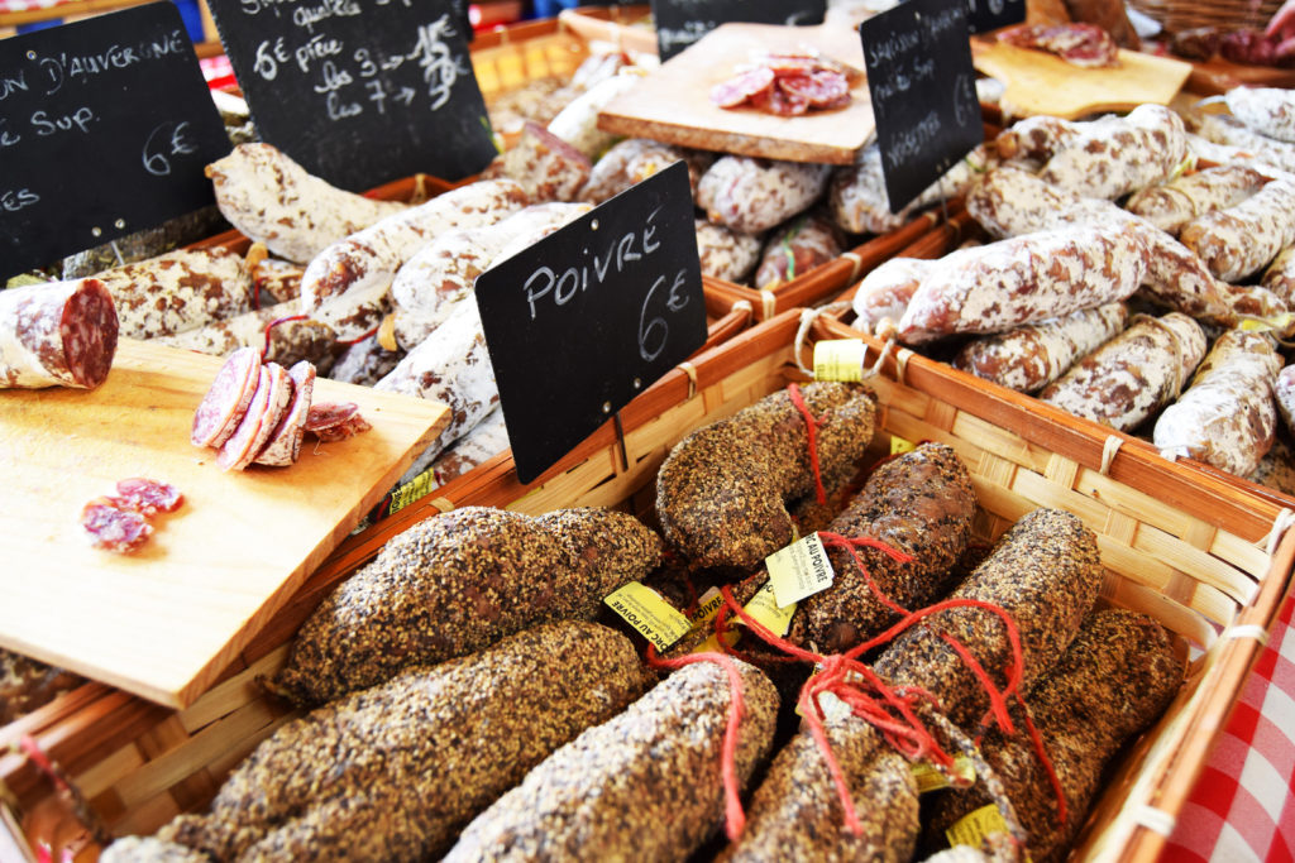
<question>Find the distance between the saucisson sausage seen at (462, 593) and the camera.</question>
<answer>It's about 454 mm away.</answer>
<question>Can I get the width of the saucisson sausage seen at (462, 593)?</question>
<answer>That'd be about 57 mm.</answer>
<question>Ignoring perspective, which is bigger, the sliced salami round seen at (291, 421) or the cured meat pile seen at (788, 85)?</question>
<answer>Going with the cured meat pile.</answer>
